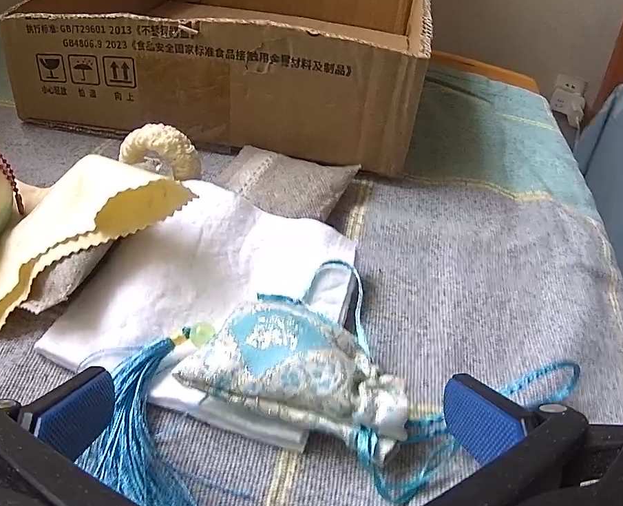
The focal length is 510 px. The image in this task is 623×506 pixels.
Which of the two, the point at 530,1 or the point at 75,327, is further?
the point at 530,1

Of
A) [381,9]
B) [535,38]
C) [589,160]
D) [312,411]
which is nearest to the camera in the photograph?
[312,411]

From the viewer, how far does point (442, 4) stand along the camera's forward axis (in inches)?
43.24

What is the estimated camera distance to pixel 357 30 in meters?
0.440

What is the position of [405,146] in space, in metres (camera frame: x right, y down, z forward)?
(0.050, -0.056, 0.265)

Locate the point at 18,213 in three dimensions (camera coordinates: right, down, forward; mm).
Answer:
(-142, -19, 221)

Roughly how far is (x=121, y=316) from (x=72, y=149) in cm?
14.7

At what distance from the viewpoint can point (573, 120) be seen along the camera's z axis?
3.789ft

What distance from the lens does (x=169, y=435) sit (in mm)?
161

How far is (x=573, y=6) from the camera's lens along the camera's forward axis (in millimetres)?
1017

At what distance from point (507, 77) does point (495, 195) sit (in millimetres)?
228

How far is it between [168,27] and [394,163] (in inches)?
5.47

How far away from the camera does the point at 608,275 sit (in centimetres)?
24.4

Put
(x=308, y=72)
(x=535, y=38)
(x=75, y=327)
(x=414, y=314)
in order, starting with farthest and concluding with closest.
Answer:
(x=535, y=38) > (x=308, y=72) > (x=414, y=314) > (x=75, y=327)

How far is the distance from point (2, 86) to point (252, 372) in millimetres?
331

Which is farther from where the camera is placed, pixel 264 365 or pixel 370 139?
pixel 370 139

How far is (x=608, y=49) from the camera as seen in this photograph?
1.055m

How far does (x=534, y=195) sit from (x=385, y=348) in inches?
5.92

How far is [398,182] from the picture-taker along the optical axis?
28.5 centimetres

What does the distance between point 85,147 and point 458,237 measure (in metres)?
0.216

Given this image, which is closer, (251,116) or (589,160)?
(251,116)

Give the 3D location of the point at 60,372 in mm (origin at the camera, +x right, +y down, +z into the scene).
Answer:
(-94, 45, 172)

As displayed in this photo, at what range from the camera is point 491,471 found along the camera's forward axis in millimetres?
69
